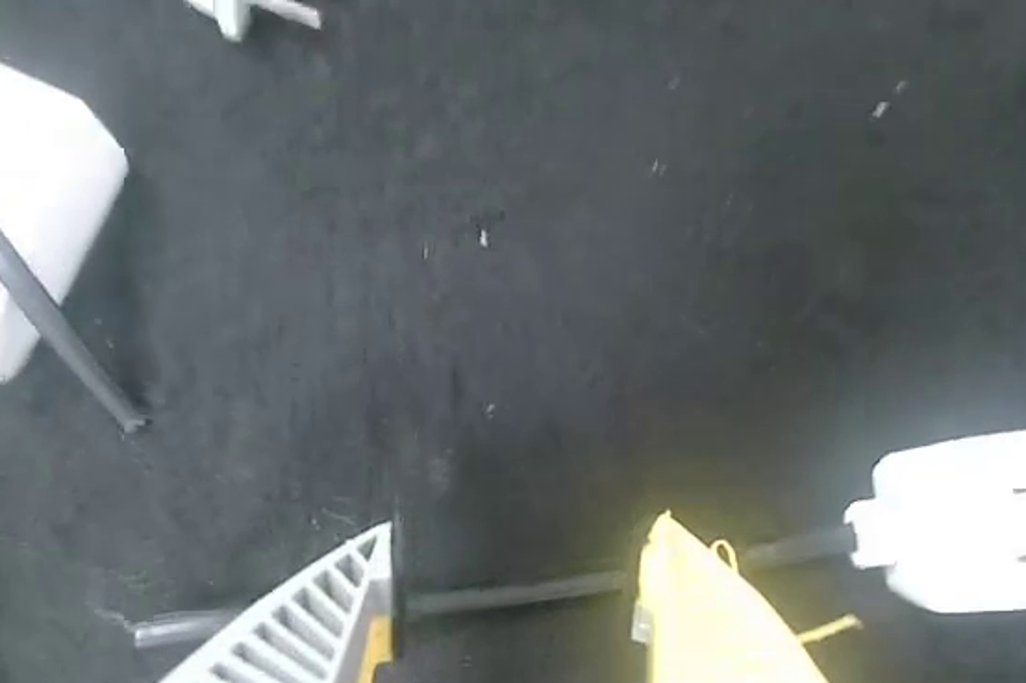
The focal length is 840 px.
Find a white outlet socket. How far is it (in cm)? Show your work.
Pixel: (991, 521)
Endpoints: (969, 438), (988, 611)
Apparent size = sqrt((988 - 969)^2 + (611 - 438)^2) = 174 px
Physical size: about 3.1 cm
Distance from the camera = focal length * physical size / apparent size = 840 * 3.1 / 174 = 15.0 cm
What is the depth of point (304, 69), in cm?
16.9
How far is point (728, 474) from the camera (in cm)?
16.3
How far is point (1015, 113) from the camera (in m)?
0.176
